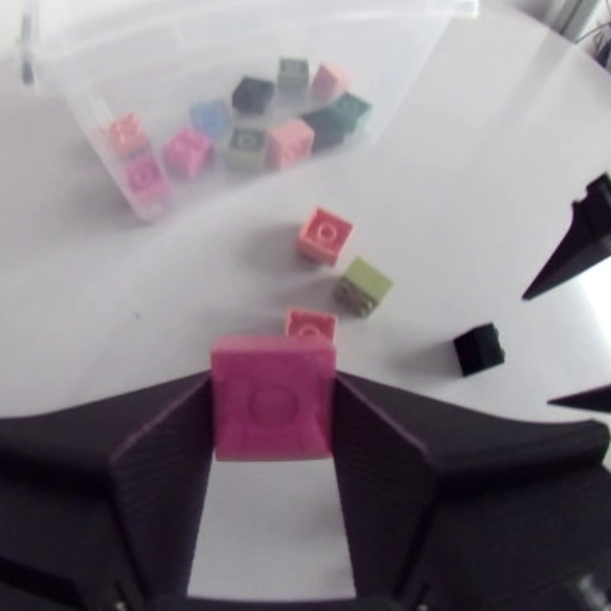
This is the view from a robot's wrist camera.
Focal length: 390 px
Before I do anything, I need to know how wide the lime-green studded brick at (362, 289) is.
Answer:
The true width of the lime-green studded brick at (362, 289) is 3.0 cm.
